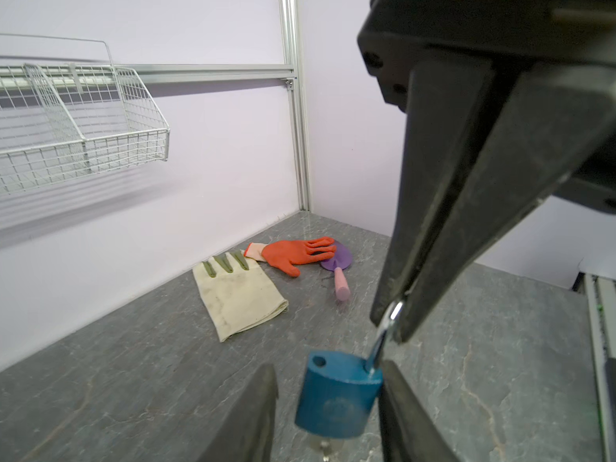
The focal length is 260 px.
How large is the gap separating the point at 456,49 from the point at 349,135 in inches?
27.54

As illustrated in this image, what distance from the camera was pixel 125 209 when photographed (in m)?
0.554

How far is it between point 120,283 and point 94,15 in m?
0.448

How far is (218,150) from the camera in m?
0.672

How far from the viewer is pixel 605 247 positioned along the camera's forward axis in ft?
1.545

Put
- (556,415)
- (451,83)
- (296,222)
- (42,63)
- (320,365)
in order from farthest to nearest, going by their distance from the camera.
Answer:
(296,222) > (42,63) > (556,415) > (320,365) > (451,83)

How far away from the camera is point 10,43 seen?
38.4cm

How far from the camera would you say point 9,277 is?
1.494ft

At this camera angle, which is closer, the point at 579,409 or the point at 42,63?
the point at 579,409

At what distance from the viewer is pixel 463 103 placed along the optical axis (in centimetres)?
6.5

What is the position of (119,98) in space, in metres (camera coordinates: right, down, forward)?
(-0.336, -0.222, 0.490)

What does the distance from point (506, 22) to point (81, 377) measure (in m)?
0.583

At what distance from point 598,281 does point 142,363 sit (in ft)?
2.711

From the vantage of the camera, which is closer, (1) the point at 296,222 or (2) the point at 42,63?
(2) the point at 42,63

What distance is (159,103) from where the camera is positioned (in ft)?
1.818

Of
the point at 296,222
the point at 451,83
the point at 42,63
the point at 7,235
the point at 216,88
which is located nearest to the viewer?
the point at 451,83

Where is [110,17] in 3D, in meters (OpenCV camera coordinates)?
(-0.330, -0.336, 0.459)

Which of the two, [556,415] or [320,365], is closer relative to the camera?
[320,365]

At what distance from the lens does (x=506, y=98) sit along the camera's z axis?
2.55 inches

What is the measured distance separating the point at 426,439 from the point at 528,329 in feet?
1.589

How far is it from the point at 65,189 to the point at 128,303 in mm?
225

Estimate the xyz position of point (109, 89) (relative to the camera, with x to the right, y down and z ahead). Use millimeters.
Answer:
(-342, -229, 474)

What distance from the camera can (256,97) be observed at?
2.358 ft
